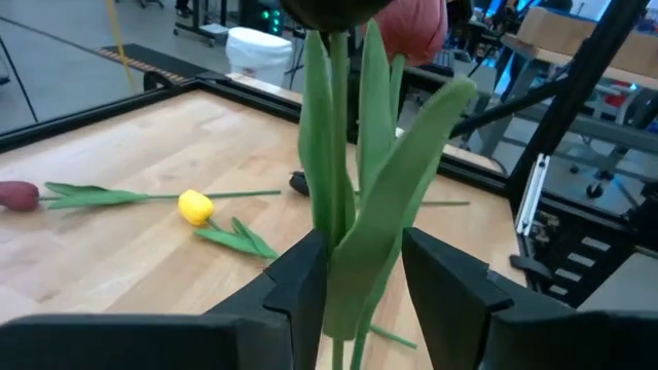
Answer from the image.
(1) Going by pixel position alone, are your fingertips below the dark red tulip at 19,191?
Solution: yes
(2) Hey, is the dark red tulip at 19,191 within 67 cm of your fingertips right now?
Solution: yes
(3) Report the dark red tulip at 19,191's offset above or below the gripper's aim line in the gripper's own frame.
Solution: 7.3 cm down
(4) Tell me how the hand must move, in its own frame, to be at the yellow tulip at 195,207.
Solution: 17.6 cm to the left, then 10.4 cm down, then 27.4 cm forward
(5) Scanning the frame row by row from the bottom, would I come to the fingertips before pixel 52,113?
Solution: yes
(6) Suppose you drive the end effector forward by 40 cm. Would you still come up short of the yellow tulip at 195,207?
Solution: no
